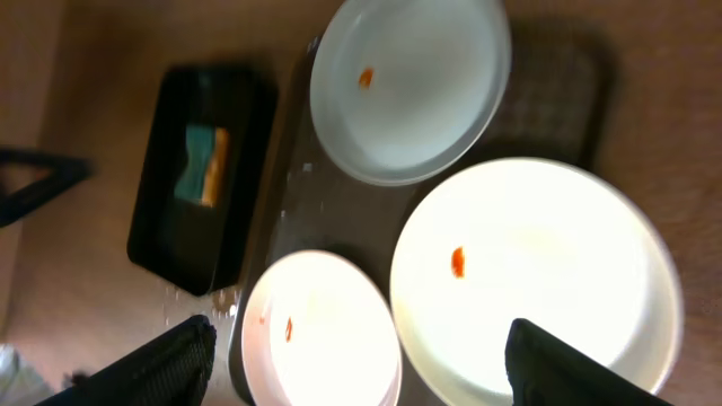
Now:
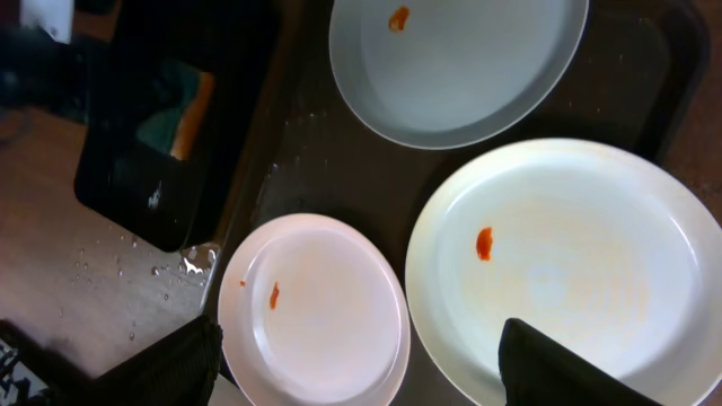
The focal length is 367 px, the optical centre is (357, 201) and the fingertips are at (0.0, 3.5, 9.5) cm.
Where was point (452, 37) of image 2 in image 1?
[410, 86]
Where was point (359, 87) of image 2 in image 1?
[340, 138]
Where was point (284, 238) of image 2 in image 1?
[294, 275]
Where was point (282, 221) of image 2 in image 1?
[291, 259]
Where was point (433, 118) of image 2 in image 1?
[404, 156]
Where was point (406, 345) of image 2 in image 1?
[400, 366]
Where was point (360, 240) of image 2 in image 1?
[355, 271]
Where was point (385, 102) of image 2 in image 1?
[363, 147]
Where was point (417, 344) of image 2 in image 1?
[408, 363]
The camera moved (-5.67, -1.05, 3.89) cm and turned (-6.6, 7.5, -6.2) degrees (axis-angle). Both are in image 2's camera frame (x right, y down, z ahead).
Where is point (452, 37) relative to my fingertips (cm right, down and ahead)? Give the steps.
Same point in image 1: (410, 86)
Lens distortion: small
With the camera's turn undone = (410, 86) rotated by (6.6, -7.5, 6.2) degrees = (378, 44)
Disparity in x = 378 − 452 = -74 px
Pixels from centre = 378 − 357 = 21 px
Depth = (focal length × move right − pixels from centre × move ahead) ÷ disparity = (367 × (-5.67) − 21 × 3.89) ÷ (-74) = (-2080.89 − 81.69) ÷ (-74) = -2162.58 ÷ (-74) = 29.2 cm
Right of the camera = (x − centre x) × depth ÷ focal length = (452 − 357) × 29.2 ÷ 367 = 7.6 cm
Down from the camera = (y − centre y) × depth ÷ focal length = (37 − 201) × 29.2 ÷ 367 = -13.0 cm
From the fingertips = (right, down, depth) − fingertips = (7.6, -13.0, 29.2) − (0.0, 3.5, 9.5) = (7.6, -16.5, 19.7) cm
Between the fingers? no
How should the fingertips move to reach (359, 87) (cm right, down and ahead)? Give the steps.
Same point in image 1: (340, 138)
Lens distortion: small
With the camera's turn undone = (340, 138) rotated by (6.6, -7.5, 6.2) degrees = (300, 88)
Disparity in x = 300 − 359 = -59 px
Pixels from centre = 300 − 357 = -57 px
Depth = (focal length × move right − pixels from centre × move ahead) ÷ disparity = (367 × (-5.67) − (-57) × 3.89) ÷ (-59) = (-2080.89 − (-221.73)) ÷ (-59) = -1859.16 ÷ (-59) = 31.5 cm
Right of the camera = (x − centre x) × depth ÷ focal length = (359 − 357) × 31.5 ÷ 367 = 0.2 cm
Down from the camera = (y − centre y) × depth ÷ focal length = (87 − 201) × 31.5 ÷ 367 = -9.8 cm
From the fingertips = (right, down, depth) − fingertips = (0.2, -9.8, 31.5) − (0.0, 3.5, 9.5) = (0.2, -13.3, 22.0) cm
Between the fingers? no
